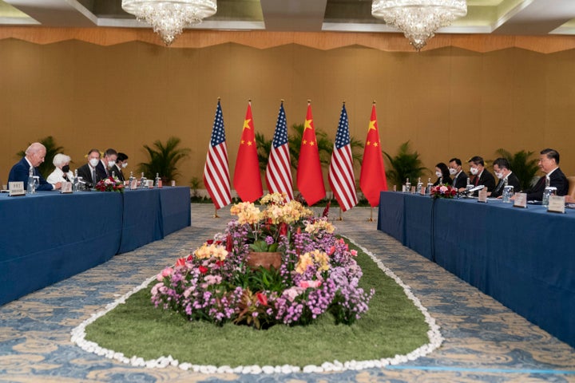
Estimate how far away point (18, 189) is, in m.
4.541
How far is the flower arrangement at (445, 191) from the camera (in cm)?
631.2
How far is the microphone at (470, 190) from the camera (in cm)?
653.5
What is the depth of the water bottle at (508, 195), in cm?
535.2
